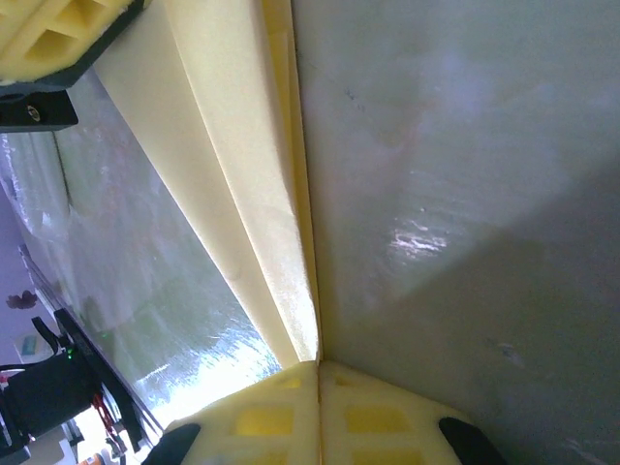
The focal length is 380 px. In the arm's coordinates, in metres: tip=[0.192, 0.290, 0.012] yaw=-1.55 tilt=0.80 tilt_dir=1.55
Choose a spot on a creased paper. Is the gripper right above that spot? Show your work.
Creased paper: at (257, 194)
Going straight down, the gripper lands at: (325, 376)
Gap right in the image ≈ -0.018 m
Gap up in the image ≈ 0.045 m
Image right, in the arm's axes = (cos(yaw), sin(yaw)) = (cos(-1.55), sin(-1.55)) = (0.021, -1.000)
Image up, in the arm's axes = (-sin(yaw), cos(yaw)) = (1.000, 0.021)
Move = gap right * image right + gap up * image up = -0.018 * (0.021, -1.000) + 0.045 * (1.000, 0.021) = (0.045, 0.019) m
Goal = tip + move = (0.192, 0.290) + (0.045, 0.019) = (0.237, 0.309) m
Distance to move = sqrt(0.045^2 + 0.019^2) = 0.049 m
Lined up (within 0.02 m)? 0.049 >= 0.02, so no
